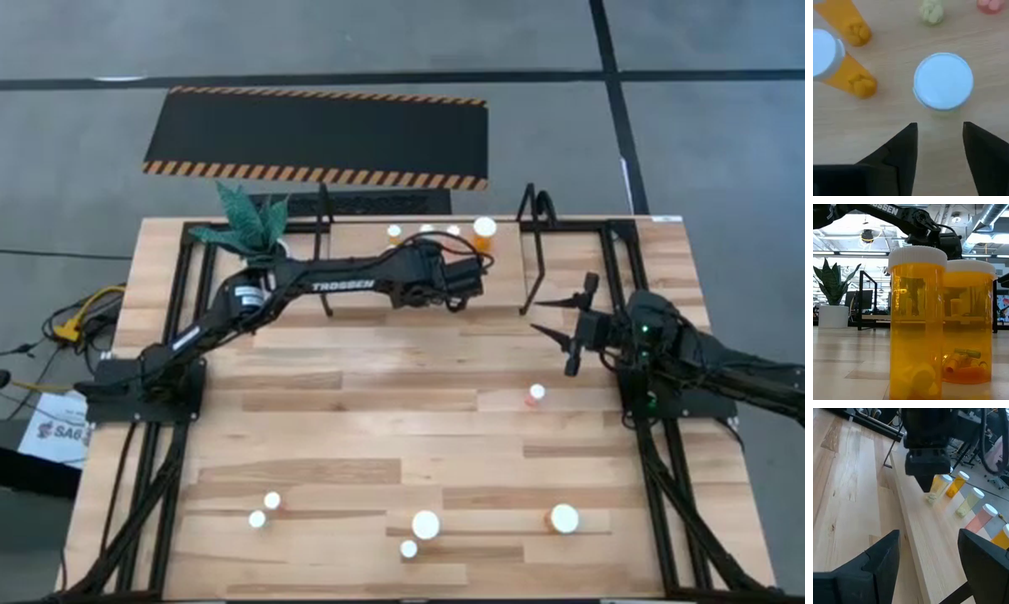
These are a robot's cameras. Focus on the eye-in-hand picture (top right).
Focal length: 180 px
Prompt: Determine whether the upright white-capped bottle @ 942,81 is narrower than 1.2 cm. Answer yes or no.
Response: No

